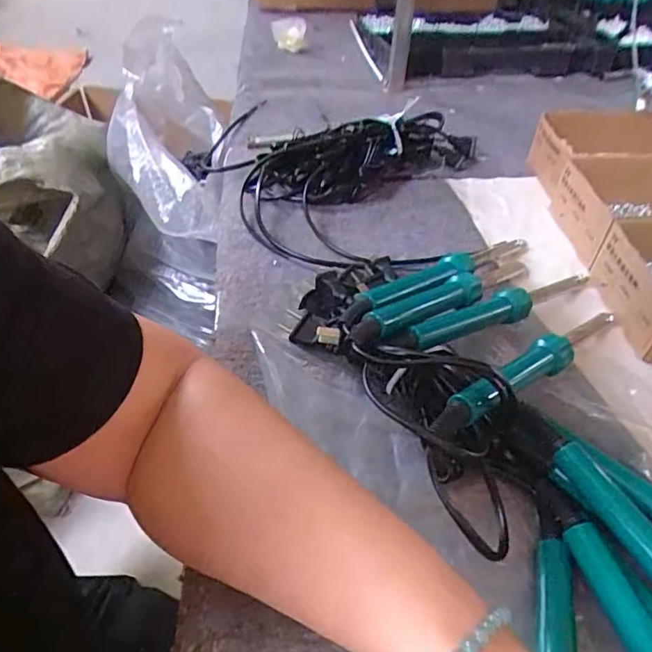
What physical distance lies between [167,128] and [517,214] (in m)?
0.54

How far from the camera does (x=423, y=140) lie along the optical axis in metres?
0.56

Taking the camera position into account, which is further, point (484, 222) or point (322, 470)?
point (484, 222)

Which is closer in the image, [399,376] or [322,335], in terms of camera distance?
[399,376]

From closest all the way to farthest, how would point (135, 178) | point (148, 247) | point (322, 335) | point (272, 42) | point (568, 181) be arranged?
point (322, 335), point (568, 181), point (135, 178), point (148, 247), point (272, 42)

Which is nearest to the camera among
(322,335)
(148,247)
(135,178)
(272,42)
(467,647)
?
(467,647)

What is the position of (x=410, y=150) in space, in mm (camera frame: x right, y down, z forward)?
(90, -187, 569)

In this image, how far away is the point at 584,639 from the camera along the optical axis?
255 millimetres

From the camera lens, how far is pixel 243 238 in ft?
1.63

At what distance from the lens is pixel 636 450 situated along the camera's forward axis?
0.31 meters

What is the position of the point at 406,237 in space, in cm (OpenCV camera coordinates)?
(7.6, -8.3, 50.0)

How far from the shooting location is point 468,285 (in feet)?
1.23

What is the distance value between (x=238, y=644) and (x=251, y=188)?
1.282 ft

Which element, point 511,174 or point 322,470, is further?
point 511,174

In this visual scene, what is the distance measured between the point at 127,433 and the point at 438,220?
36.3cm

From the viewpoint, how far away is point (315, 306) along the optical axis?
1.289 feet

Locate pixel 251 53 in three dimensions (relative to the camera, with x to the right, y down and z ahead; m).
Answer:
(-0.123, -0.452, 0.891)

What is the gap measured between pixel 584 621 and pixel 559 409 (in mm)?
114

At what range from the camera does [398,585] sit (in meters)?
0.20

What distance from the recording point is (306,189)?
0.53 meters

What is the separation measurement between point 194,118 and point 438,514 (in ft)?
2.19

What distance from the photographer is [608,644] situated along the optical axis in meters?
0.25

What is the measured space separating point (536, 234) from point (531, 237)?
1.0 centimetres
